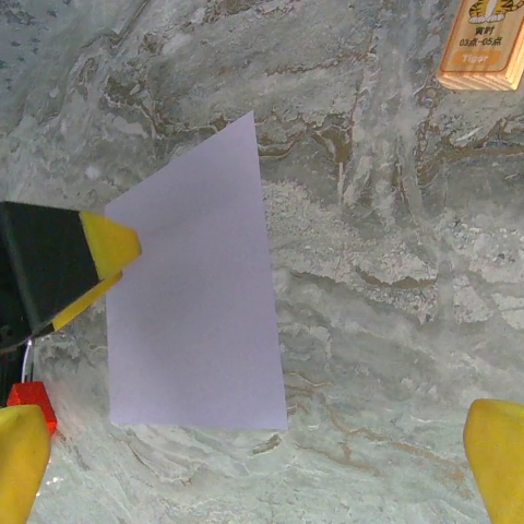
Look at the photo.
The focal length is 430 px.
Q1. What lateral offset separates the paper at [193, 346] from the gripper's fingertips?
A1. 41 millimeters left

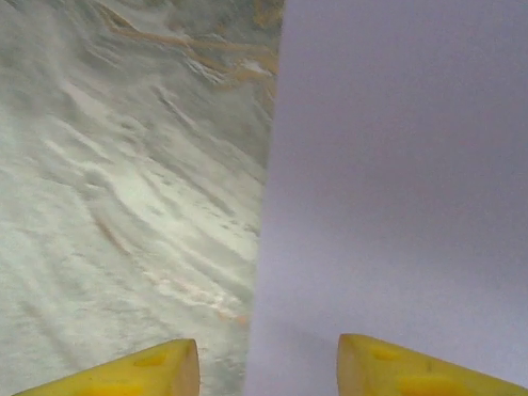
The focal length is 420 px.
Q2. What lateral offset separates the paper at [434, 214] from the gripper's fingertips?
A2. 53 millimeters right

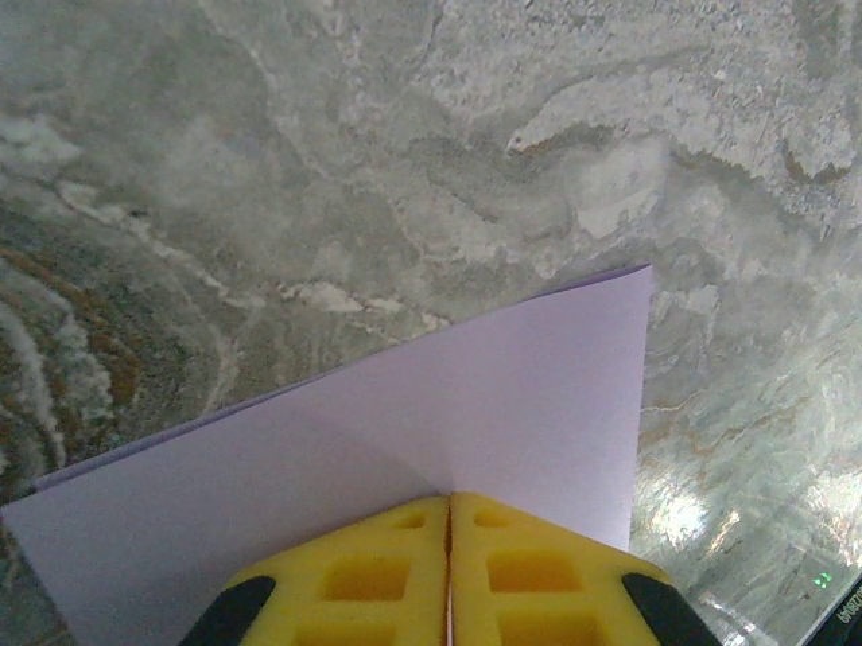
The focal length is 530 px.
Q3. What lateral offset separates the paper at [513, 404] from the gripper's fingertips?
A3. 12 millimeters right

